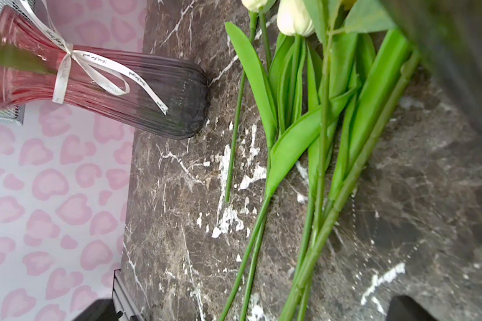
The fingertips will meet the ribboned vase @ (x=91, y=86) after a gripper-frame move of 17.4 cm to the left, 1.3 cm up and 24.4 cm forward.
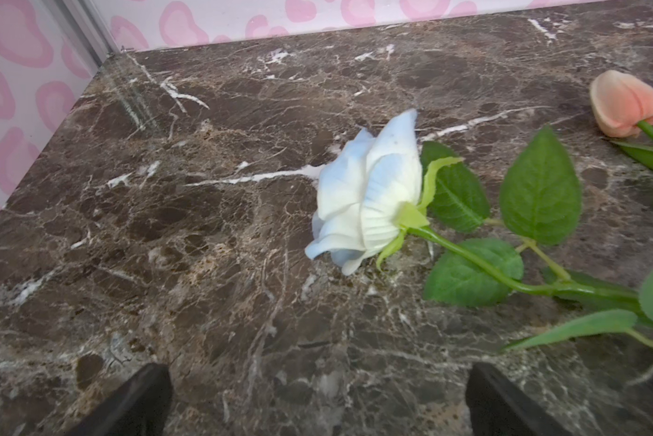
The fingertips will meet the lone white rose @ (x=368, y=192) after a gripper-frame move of 2.6 cm to the right, 2.0 cm up and 8.0 cm forward.
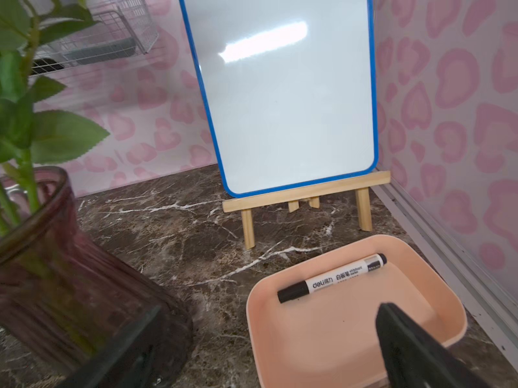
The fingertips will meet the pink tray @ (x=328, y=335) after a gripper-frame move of 6.6 cm to the right, 14.7 cm down and 8.6 cm forward.
